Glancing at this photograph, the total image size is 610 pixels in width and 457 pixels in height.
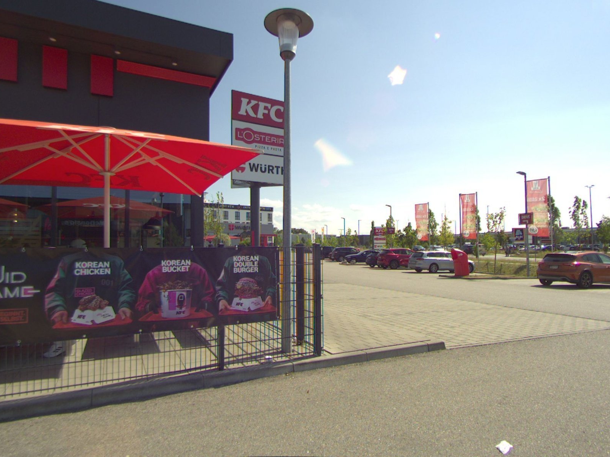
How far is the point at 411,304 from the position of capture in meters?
9.13

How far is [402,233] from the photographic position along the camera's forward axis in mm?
43926

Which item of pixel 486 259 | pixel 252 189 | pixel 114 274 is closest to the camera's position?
pixel 114 274

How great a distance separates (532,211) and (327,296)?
24.3m

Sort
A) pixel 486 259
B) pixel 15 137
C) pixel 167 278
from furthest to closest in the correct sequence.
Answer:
1. pixel 486 259
2. pixel 15 137
3. pixel 167 278

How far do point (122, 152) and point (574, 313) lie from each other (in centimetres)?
971

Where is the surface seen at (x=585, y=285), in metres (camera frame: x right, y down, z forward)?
(10.77, 2.13, 15.07)

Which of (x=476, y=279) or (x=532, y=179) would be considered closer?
(x=476, y=279)

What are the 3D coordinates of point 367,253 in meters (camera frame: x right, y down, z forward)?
(5.41, 2.10, 32.98)

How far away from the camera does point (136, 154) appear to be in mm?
6775

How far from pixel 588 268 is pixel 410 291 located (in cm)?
950

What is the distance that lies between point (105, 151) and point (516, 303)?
9.96 m

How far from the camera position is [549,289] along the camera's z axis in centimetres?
1368

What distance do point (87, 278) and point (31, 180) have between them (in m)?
5.11

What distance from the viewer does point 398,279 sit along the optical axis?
16.8 metres

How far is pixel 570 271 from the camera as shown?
15.8 metres

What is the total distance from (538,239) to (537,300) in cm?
7110

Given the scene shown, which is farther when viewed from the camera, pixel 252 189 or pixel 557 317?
pixel 252 189

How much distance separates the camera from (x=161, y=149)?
21.0 feet

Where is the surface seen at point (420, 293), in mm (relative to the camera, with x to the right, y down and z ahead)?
(3536, 1903, 11726)

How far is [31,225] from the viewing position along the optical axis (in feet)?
37.6

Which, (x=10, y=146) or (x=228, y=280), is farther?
(x=10, y=146)

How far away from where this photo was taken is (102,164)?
233 inches
